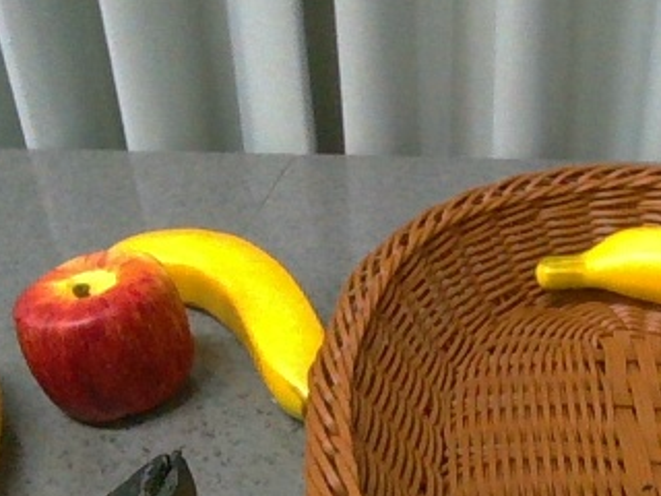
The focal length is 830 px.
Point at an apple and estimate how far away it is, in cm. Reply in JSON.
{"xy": [100, 321], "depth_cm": 32.4}
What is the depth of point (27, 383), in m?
0.374
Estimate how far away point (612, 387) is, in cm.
34.9
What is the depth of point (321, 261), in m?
0.475
